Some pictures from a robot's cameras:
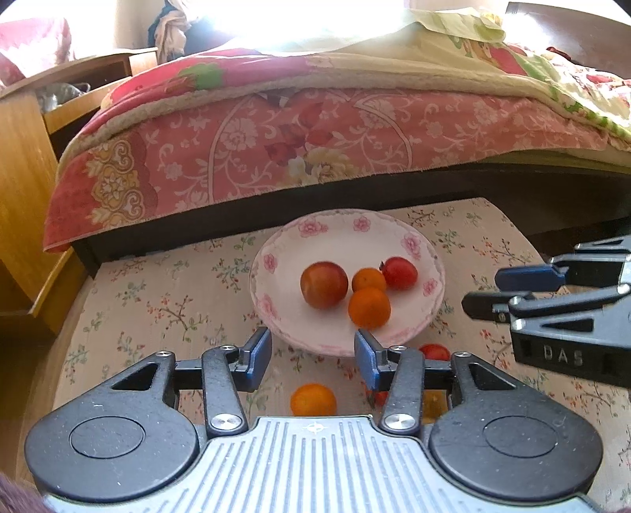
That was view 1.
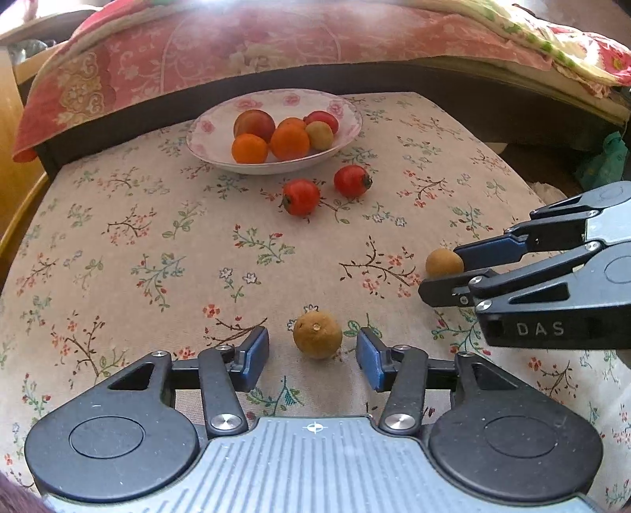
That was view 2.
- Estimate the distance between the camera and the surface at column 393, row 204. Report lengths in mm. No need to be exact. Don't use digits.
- Two hundred thirty-seven millimetres.
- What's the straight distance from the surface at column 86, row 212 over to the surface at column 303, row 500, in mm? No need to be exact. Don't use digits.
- Three hundred twenty-eight millimetres.
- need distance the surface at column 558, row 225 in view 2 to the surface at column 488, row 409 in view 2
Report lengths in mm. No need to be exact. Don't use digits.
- One hundred twenty-four millimetres.
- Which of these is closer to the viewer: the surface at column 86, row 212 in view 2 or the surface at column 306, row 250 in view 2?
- The surface at column 306, row 250 in view 2.
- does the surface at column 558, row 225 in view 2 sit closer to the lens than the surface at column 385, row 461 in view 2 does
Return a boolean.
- False
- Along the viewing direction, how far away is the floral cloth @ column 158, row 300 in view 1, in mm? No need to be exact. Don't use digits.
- Two hundred ninety-five millimetres.
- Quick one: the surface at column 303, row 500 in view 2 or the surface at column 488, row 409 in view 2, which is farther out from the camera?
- The surface at column 488, row 409 in view 2.
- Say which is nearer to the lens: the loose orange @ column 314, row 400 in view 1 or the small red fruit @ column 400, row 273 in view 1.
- The loose orange.
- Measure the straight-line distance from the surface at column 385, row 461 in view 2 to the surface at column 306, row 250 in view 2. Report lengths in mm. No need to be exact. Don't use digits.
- One hundred sixty-seven millimetres.
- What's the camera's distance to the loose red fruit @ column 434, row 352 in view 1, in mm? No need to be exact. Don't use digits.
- Two hundred eleven millimetres.
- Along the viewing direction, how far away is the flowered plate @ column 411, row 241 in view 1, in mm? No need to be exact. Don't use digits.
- Two hundred ninety-seven millimetres.
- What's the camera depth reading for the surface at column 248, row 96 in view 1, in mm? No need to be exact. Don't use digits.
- Two hundred ninety-one millimetres.
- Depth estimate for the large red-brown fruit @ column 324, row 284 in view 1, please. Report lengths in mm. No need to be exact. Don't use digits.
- Two hundred fifty-one millimetres.
